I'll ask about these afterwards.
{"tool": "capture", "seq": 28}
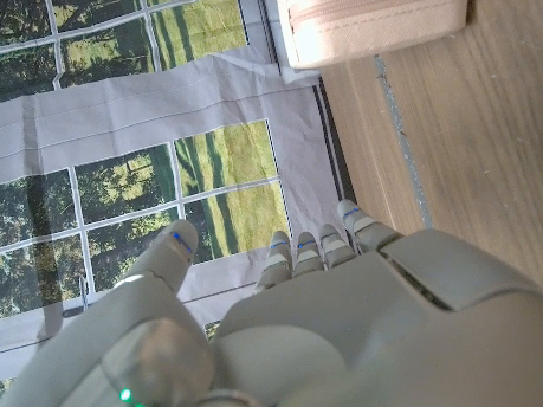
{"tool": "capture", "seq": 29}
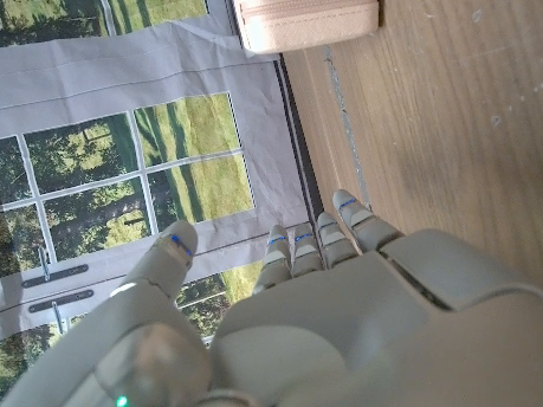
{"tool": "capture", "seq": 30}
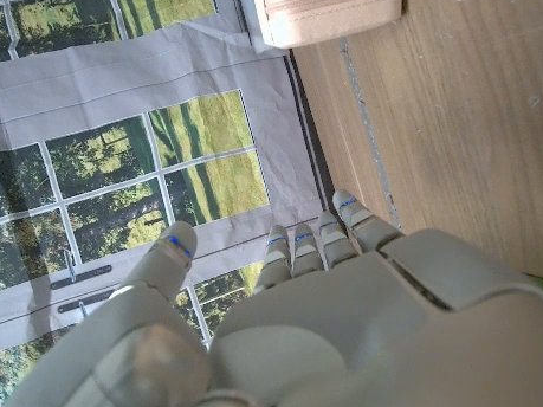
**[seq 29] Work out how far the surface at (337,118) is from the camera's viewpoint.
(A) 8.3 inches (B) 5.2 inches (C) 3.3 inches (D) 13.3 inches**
D

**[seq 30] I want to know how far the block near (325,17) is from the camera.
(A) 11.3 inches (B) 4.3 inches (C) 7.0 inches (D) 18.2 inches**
C

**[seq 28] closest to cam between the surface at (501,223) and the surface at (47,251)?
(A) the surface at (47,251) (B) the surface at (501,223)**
B

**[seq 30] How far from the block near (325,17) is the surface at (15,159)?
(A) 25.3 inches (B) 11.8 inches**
A

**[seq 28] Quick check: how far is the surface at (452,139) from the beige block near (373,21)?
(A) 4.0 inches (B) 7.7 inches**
A

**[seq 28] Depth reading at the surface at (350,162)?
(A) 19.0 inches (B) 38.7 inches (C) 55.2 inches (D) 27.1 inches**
A

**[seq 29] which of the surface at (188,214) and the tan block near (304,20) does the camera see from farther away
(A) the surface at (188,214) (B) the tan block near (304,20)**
A

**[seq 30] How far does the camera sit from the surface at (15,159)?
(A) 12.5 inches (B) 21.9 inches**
B

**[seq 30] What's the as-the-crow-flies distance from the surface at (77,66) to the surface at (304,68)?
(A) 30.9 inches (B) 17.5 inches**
B

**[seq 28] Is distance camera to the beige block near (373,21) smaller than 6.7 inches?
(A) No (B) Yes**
B

